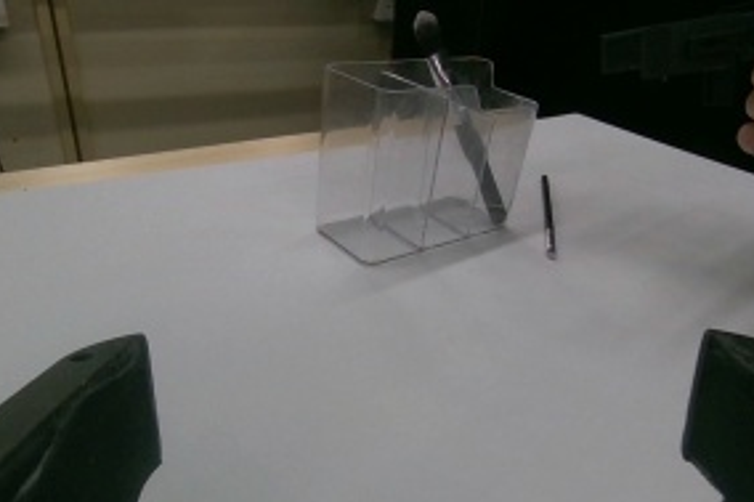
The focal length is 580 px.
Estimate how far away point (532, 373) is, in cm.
27.2
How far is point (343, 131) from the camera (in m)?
0.317
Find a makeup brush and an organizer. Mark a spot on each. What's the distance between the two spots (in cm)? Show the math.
Makeup brush: at (428, 33), depth ≈ 35.0 cm
Organizer: at (423, 144), depth ≈ 31.3 cm
Difference across the image ≈ 8.0 cm
Depth difference = 35.0 − 31.3 = 3.7 cm
Total distance = √(difference across the image² + depth difference²) = √(8.0² + 3.7²) = 8.8 cm
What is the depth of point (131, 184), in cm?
40.0
